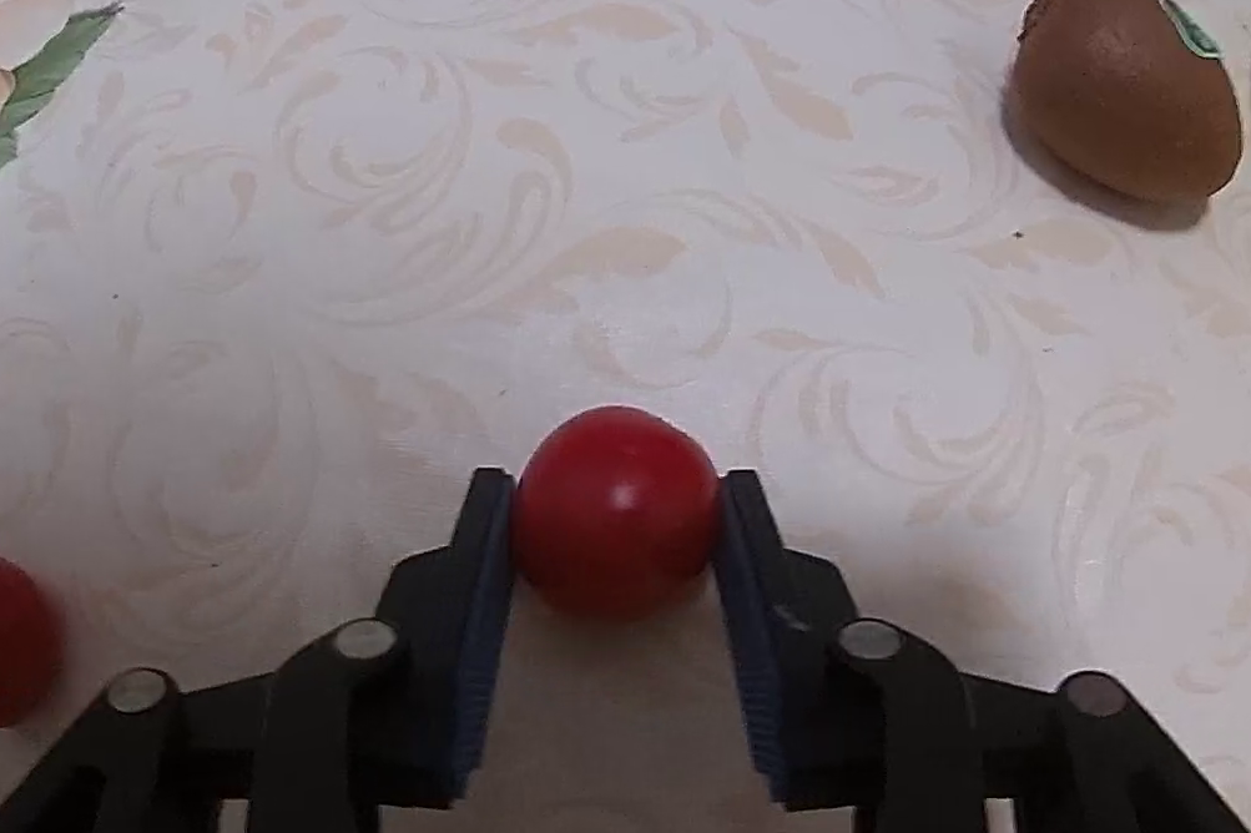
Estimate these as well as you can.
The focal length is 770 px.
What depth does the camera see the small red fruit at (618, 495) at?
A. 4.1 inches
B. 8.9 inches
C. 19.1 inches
A.
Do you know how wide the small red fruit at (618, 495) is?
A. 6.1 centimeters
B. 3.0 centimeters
B.
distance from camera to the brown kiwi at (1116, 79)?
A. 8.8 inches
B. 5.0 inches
B.
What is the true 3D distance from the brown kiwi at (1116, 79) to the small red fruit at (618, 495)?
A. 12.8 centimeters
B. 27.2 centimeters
A.
